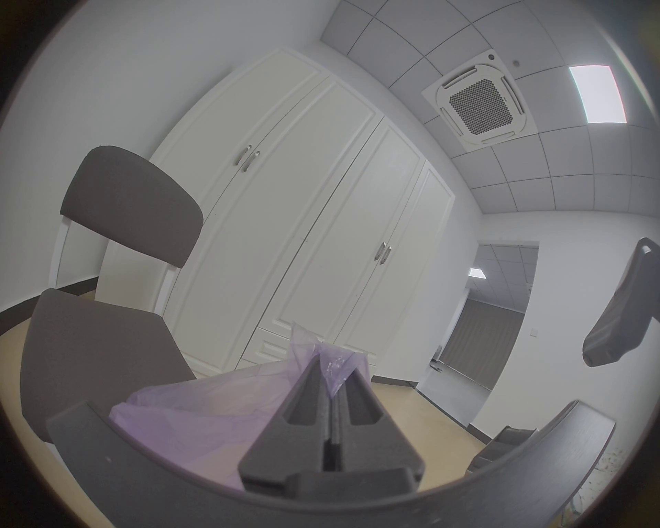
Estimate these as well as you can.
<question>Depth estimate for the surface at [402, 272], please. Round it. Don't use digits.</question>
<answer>one hundred centimetres</answer>
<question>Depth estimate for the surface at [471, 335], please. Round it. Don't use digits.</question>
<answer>four hundred ninety-seven centimetres</answer>
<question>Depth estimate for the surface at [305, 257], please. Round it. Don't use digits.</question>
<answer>seventy-nine centimetres</answer>
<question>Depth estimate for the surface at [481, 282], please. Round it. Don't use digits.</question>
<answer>four hundred twenty-nine centimetres</answer>
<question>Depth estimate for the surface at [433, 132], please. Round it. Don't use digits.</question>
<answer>one hundred sixty-six centimetres</answer>
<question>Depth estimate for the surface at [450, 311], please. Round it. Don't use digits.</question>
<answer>two hundred sixteen centimetres</answer>
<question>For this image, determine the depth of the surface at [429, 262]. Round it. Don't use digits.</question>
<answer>one hundred eight centimetres</answer>
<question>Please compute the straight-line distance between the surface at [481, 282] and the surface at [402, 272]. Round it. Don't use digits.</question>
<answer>five hundred twenty-nine centimetres</answer>
